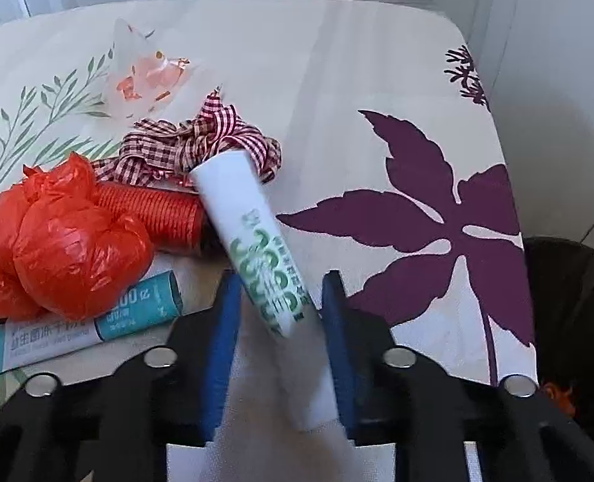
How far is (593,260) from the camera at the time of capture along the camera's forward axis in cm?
35.2

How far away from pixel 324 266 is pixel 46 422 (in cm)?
11.1

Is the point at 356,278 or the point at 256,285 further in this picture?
the point at 356,278

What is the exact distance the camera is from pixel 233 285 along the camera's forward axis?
0.371ft

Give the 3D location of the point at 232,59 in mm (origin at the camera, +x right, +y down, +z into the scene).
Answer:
(-42, -118, 238)

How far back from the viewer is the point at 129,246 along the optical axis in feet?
0.380

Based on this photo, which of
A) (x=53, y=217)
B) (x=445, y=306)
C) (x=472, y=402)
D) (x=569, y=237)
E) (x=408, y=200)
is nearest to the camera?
(x=472, y=402)

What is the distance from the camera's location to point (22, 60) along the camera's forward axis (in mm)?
268

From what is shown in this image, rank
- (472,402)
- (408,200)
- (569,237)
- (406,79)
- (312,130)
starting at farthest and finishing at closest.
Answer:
(569,237) → (406,79) → (312,130) → (408,200) → (472,402)

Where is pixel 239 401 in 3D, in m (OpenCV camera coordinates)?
(-0.018, 0.053, 0.123)

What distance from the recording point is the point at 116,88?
196mm

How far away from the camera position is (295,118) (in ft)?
0.659

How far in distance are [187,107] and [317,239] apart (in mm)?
115

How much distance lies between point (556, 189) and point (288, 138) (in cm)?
53.3

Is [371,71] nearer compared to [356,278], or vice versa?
[356,278]

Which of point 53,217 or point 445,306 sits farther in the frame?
point 445,306

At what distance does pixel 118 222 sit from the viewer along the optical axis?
124 mm

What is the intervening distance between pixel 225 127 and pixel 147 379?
0.114 metres

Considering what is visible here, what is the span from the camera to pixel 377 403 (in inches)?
2.94

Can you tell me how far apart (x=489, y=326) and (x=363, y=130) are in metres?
0.114

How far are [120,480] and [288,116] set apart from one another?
0.609 feet

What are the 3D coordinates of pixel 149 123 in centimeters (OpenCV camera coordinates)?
(-7.2, -5.6, 17.7)

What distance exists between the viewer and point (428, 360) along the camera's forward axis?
0.082 meters
